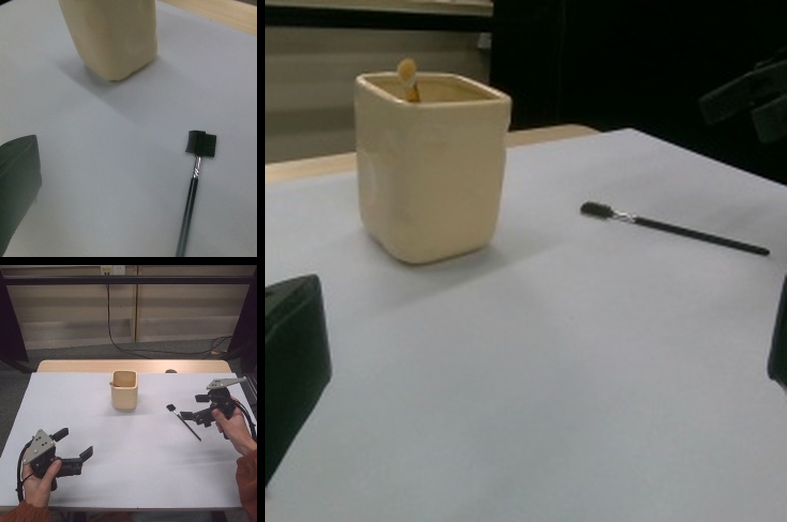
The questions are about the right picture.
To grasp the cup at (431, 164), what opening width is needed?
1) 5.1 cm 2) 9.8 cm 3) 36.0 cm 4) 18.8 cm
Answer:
2) 9.8 cm
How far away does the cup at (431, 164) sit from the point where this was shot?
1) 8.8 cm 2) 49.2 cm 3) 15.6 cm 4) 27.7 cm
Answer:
4) 27.7 cm
